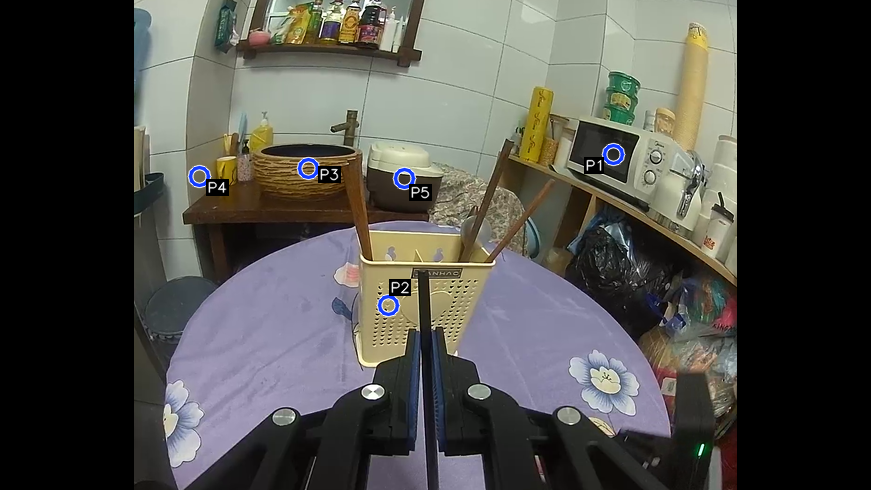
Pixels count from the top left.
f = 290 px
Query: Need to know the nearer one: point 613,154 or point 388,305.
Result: point 388,305
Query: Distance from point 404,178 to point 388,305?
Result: 56.3 centimeters
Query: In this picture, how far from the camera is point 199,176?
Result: 71.2 centimeters
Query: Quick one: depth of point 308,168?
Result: 74.4 centimeters
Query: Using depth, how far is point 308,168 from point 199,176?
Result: 43.9 centimeters
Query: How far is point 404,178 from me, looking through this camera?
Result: 79.2 centimeters
